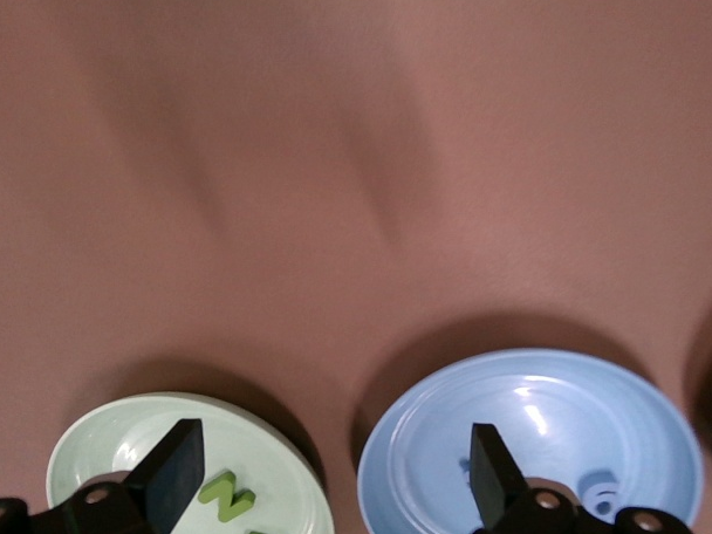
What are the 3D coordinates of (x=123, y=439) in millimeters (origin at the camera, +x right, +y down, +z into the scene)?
(-160, 119, 312)

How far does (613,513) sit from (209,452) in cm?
26.7

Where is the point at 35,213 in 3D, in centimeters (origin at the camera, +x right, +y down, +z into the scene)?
(-19.0, -3.2, 27.2)

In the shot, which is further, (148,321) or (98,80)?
(148,321)

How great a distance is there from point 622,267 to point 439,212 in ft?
0.340

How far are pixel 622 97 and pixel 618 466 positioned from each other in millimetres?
216

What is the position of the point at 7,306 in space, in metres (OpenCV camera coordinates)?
(-0.225, 0.025, 0.296)

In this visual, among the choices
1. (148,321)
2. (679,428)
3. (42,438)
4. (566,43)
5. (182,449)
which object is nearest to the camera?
(182,449)

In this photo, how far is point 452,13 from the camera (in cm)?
21.4

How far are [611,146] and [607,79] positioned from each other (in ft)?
0.106

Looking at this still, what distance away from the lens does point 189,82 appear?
0.782ft

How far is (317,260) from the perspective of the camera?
26.1 cm

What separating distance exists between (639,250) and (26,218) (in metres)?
0.351

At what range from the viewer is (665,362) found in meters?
0.255

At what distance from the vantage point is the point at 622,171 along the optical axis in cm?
22.7

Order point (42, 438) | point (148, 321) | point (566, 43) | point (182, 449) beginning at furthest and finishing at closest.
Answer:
point (42, 438) > point (148, 321) > point (566, 43) > point (182, 449)

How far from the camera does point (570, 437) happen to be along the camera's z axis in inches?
10.70

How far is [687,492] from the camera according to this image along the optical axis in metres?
0.254

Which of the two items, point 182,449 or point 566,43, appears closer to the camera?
point 182,449

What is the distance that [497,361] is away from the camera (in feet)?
0.820

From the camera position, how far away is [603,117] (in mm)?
220

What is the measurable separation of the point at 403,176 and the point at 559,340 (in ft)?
0.429

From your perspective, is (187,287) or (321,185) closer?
(321,185)
